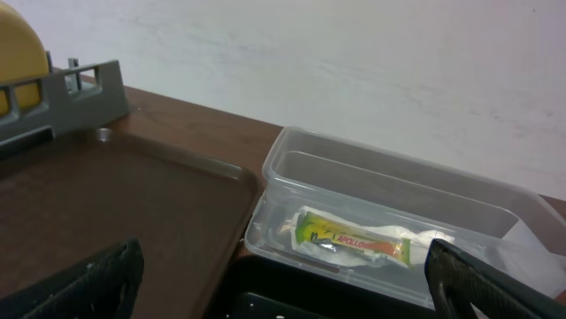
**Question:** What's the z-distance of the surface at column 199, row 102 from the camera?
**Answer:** The depth is 642 mm.

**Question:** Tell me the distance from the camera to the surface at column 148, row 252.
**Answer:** Somewhere near 287 mm.

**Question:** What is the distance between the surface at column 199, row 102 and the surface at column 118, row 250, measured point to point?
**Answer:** roughly 590 mm

